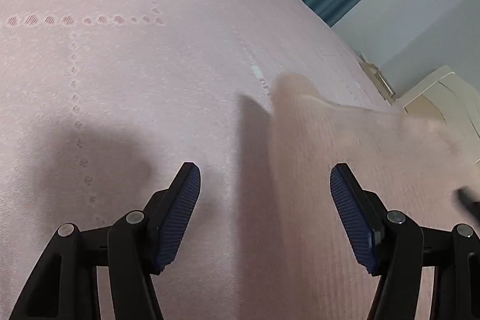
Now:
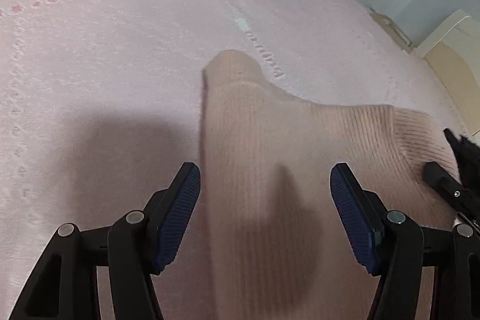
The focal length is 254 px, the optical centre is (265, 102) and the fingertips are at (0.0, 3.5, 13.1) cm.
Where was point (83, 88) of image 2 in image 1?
[139, 115]
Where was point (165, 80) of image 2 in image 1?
[201, 117]
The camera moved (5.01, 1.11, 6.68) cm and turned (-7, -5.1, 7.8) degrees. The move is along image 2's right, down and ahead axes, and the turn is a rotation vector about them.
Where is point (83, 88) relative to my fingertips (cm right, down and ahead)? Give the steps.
In image 1: (139, 115)
Lens distortion: too large to triangulate
Depth by eye: about 17.4 cm
Right of the camera: about -15.4 cm
Down from the camera: about -1.2 cm
From the fingertips = (right, down, depth) - fingertips = (-15.4, -1.2, 17.4) - (0.0, 3.5, 13.1) = (-15.4, -4.7, 4.3) cm
Between the fingers? no
